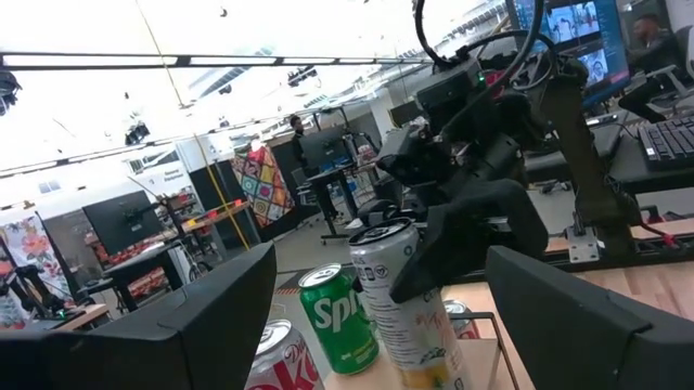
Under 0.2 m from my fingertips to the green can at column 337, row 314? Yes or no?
no
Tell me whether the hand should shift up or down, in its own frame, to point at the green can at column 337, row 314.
down
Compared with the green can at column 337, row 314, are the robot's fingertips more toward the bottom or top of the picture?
top
